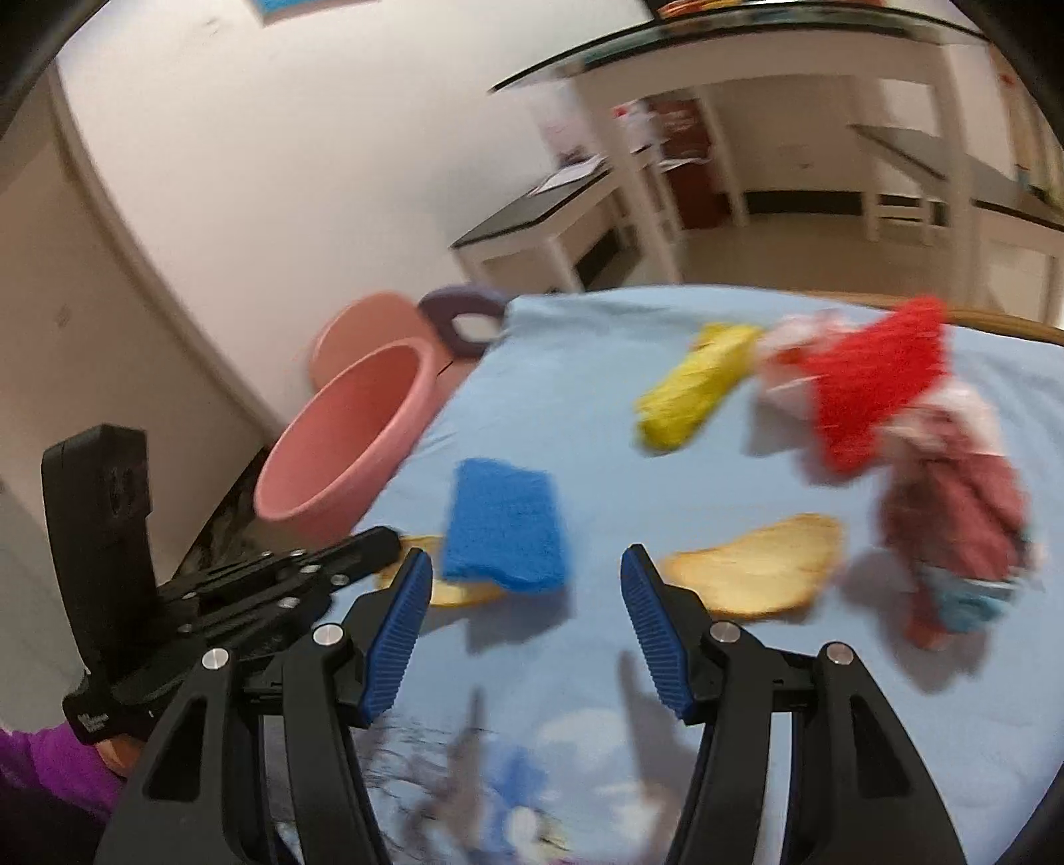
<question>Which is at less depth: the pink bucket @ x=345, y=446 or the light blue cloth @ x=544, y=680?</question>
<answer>light blue cloth</answer>
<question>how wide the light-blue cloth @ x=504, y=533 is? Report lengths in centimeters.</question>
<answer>4.8</answer>
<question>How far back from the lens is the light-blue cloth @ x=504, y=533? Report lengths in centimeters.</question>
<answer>16.8</answer>
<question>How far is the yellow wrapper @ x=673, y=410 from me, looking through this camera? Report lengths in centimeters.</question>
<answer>20.2</answer>
